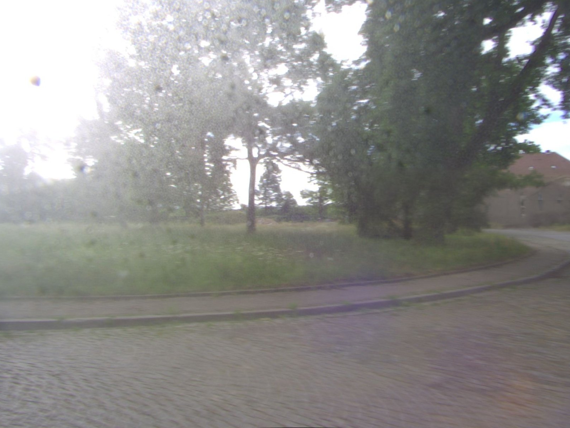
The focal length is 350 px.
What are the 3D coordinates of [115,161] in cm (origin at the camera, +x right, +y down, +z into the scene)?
(-1437, -430, 3052)

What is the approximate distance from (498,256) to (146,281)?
432 inches

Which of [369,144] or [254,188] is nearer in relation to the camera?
[369,144]

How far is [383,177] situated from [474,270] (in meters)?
7.93

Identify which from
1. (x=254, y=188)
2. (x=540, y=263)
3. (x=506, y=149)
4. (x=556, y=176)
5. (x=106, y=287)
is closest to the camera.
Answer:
(x=106, y=287)

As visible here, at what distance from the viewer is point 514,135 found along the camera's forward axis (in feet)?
57.1

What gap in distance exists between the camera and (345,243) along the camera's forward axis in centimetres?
1522

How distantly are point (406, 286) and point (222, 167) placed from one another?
69.9 feet

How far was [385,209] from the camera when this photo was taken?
2428 cm

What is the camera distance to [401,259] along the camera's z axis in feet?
33.6

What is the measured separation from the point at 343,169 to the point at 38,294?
10971 mm

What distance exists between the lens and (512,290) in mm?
7765

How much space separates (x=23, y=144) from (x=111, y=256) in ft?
203

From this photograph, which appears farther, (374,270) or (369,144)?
(369,144)

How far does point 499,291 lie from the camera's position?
7602 mm

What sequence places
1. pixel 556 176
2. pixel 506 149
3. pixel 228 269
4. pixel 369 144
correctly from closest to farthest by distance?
pixel 228 269 < pixel 369 144 < pixel 506 149 < pixel 556 176

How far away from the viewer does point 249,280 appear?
765cm

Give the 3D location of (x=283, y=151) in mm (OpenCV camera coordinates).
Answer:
(-82, -4801, 28250)

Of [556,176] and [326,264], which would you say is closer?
[326,264]

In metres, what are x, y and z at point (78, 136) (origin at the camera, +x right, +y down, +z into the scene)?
(-15.80, -5.71, 27.65)

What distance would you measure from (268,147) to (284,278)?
1698 cm

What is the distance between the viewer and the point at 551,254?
550 inches

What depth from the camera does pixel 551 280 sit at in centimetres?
906
